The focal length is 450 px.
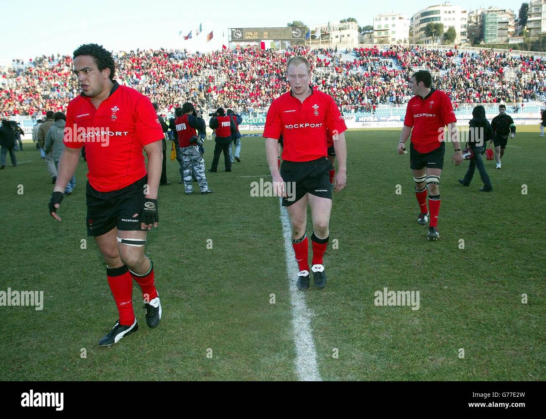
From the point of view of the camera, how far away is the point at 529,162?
16.0 metres

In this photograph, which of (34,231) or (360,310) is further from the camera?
(34,231)

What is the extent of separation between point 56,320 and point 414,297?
3751mm

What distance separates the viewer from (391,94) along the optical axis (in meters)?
45.2

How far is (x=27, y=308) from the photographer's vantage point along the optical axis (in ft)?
16.1

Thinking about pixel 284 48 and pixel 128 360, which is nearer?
pixel 128 360

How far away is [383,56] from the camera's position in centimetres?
5647

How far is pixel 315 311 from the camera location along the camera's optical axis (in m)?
4.56

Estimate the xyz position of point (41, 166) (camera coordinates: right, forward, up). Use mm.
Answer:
(-10094, 19469, 1858)

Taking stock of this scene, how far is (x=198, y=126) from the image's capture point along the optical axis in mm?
11680

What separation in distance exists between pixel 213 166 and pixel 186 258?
1027 centimetres

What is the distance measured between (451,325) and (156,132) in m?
3.21

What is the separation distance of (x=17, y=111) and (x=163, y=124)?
32.5 metres

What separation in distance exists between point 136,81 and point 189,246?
45.9 metres

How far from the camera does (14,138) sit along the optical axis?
1973 centimetres

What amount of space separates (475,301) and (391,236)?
2595 mm

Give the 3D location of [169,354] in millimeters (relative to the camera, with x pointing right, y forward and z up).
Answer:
(-875, 3791, -1235)

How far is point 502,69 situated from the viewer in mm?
50281

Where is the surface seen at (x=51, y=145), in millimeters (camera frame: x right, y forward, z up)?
(-6358, 12797, 1823)

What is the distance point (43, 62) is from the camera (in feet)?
168
